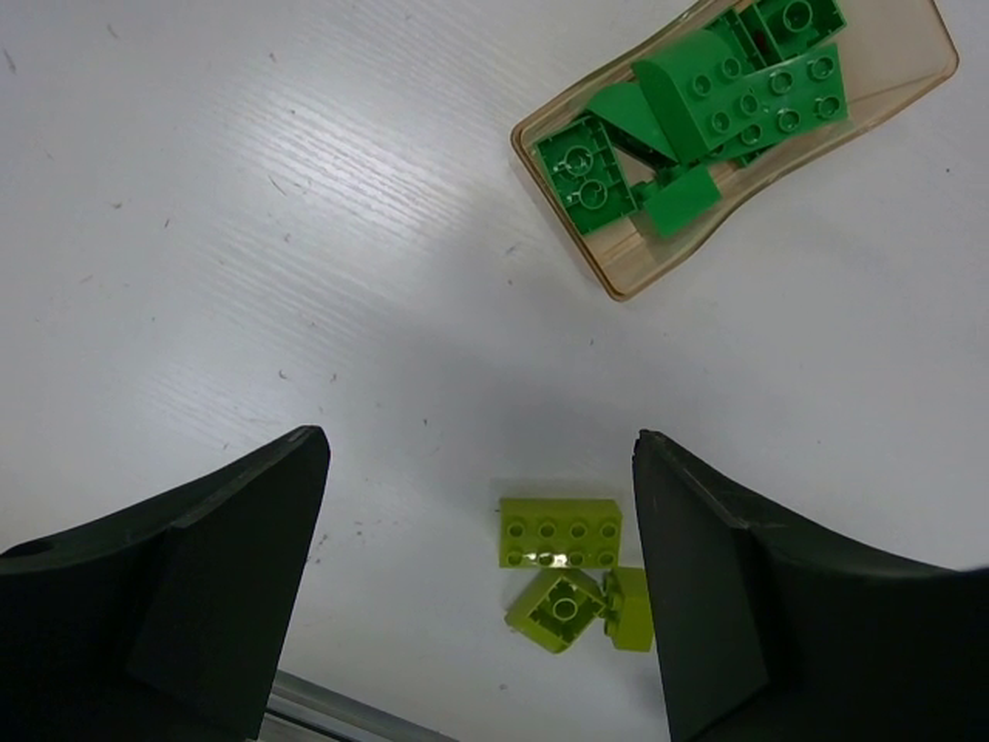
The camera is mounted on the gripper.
Current distance from fingertips to the tan container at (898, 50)?

about 0.297 m

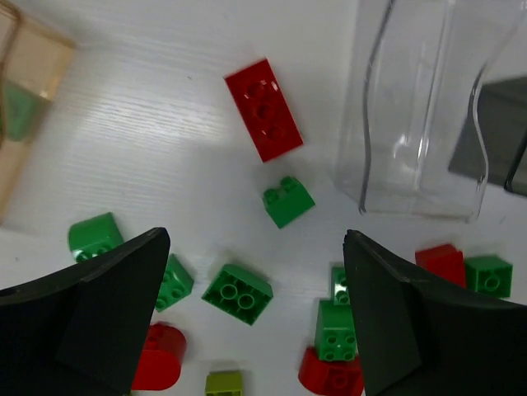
Current distance from fingertips to the green square brick at (489, 274)?

about 0.234 m

